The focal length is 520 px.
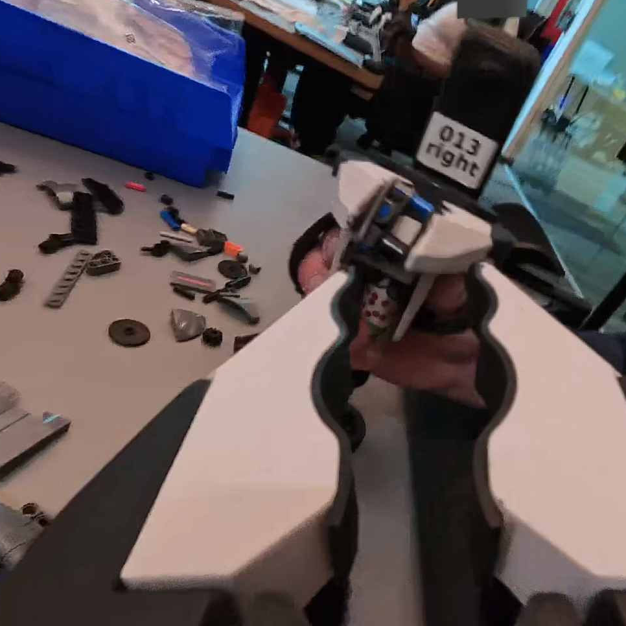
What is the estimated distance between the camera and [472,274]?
0.121m

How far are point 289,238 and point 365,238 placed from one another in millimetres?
384

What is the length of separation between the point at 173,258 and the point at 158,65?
0.587ft

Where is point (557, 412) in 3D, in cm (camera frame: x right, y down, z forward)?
(4.0, 1.6, 7.9)

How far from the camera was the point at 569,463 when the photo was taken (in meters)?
0.070

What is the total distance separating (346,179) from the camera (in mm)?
194

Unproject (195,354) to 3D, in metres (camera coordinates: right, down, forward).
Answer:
(-0.075, 0.028, 0.375)

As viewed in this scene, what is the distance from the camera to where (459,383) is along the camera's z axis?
295 millimetres

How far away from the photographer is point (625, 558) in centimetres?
5.7

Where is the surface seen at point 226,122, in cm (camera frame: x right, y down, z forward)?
(-7.2, -17.2, 49.9)

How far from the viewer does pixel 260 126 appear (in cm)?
212.3

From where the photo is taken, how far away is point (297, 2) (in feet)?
6.310

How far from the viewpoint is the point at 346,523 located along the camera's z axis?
7.1cm

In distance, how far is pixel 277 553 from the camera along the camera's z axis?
6.6cm
